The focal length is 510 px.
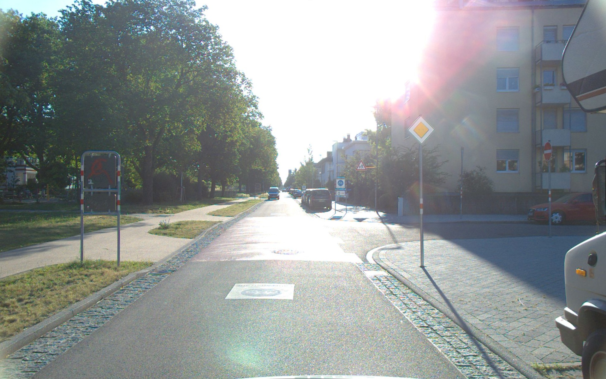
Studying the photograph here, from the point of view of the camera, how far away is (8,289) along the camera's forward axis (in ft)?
25.1

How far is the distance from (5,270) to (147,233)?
7.96 metres

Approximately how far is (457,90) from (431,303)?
31.2m

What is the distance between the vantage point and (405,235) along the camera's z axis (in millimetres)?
17845

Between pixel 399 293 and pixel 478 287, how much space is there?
134 cm

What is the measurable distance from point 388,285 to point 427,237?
882cm

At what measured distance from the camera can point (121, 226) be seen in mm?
19942

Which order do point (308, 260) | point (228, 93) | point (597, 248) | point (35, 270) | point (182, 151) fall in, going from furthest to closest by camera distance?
point (182, 151) → point (228, 93) → point (308, 260) → point (35, 270) → point (597, 248)

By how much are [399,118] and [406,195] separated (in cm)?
1132

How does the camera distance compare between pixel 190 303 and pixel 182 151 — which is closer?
pixel 190 303

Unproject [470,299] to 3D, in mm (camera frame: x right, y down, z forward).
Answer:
(2357, 1565, 7407)

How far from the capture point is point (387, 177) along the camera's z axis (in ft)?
112

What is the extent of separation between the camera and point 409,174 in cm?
3394

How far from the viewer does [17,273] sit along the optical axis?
8.95 meters

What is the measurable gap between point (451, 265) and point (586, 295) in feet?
22.8

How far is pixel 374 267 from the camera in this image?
10906 millimetres

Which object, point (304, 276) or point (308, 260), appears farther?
point (308, 260)

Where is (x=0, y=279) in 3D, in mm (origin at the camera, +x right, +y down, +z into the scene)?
(-5123, 1469, 8481)

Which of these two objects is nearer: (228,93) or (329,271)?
(329,271)

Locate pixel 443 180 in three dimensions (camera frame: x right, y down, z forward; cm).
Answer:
(963, -43, 3612)

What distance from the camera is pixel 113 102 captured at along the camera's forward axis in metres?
23.8

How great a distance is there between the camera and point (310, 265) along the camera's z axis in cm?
1084

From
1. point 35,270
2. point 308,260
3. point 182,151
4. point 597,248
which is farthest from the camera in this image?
point 182,151
